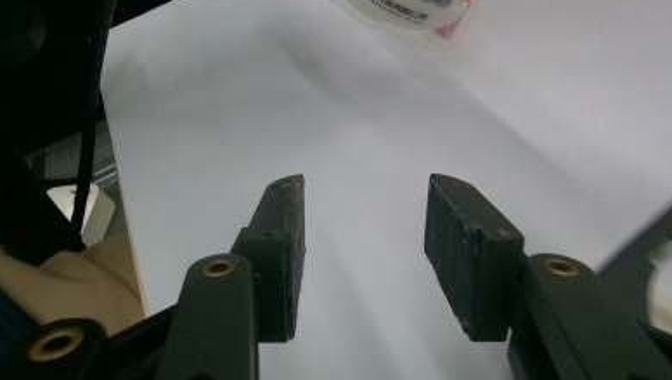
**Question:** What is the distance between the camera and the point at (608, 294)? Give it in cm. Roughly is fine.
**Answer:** Approx. 6 centimeters

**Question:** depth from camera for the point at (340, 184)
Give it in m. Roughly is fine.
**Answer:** Approx. 0.23 meters

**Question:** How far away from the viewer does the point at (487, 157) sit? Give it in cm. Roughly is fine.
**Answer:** Approx. 22 centimeters

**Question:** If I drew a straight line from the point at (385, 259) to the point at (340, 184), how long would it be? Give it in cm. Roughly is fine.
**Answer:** Approx. 6 centimeters

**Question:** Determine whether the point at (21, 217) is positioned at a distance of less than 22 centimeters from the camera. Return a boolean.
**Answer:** False

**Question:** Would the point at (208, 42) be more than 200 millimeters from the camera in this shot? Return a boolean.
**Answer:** True

